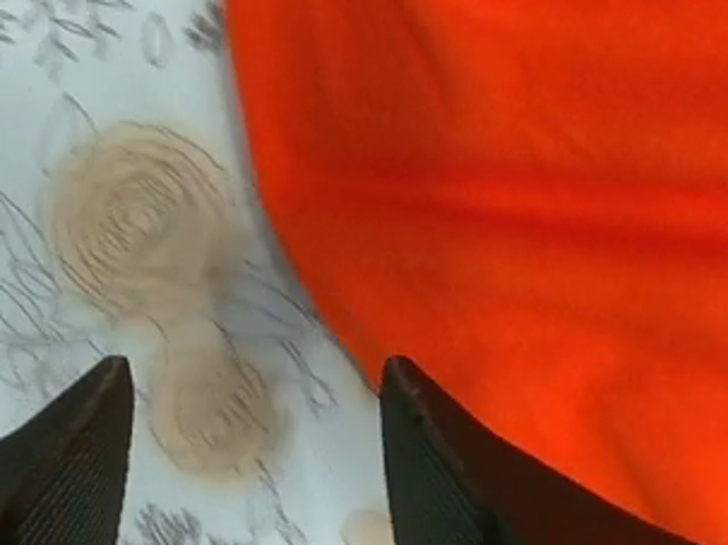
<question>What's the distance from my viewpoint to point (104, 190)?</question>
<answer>18.2 centimeters.</answer>
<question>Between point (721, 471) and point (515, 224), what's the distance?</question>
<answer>6.2 centimeters.</answer>
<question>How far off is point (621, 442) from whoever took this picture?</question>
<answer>18.7 centimeters.</answer>
